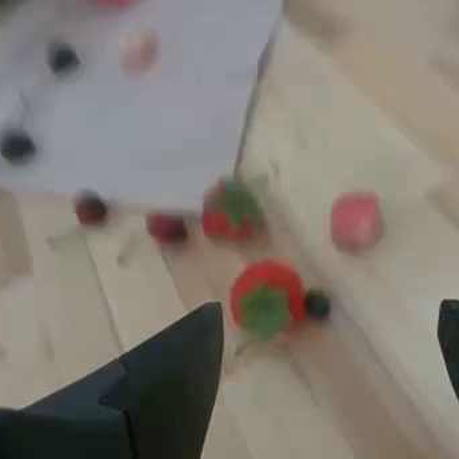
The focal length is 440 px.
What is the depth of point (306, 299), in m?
0.24
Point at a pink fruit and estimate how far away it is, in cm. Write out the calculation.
Pixel: (356, 212)
Edge pixels: (356, 192), (356, 251)
Span in the image = 251 − 192 = 59 px
True span ≈ 3.3 cm
Distance = focal length × true span ÷ span in the image = 440 × 3.3 ÷ 59 = 24.6 cm
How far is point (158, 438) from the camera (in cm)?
6.7
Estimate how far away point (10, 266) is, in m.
0.31
